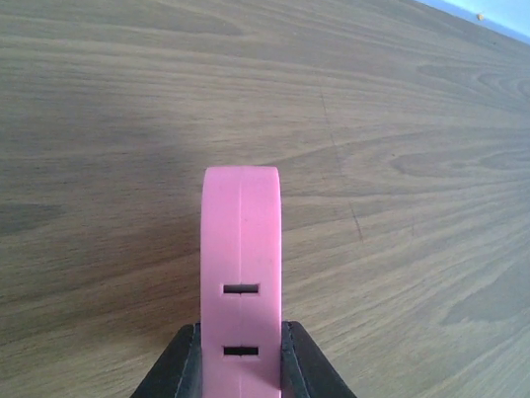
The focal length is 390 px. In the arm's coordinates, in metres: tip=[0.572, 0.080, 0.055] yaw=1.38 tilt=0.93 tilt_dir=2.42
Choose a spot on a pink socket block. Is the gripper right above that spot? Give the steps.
Pink socket block: pixel (242, 318)
Where the gripper would land: (242, 347)
Gap right in the image ≈ -0.011 m
Gap up in the image ≈ 0.006 m
Image right, in the arm's axes = (cos(yaw), sin(yaw)) = (cos(1.38), sin(1.38)) = (0.190, 0.982)
Image up, in the arm's axes = (-sin(yaw), cos(yaw)) = (-0.982, 0.190)
Move = gap right · image right + gap up · image up = -0.011 · (0.190, 0.982) + 0.006 · (-0.982, 0.190) = (-0.008, -0.010) m
New position = tip + move = (0.572, 0.080) + (-0.008, -0.010) = (0.564, 0.070) m
Distance to move = √((-0.008)² + (-0.010)²) = 0.013 m
Lined up (within 0.02 m)? 0.013 < 0.02, so yes
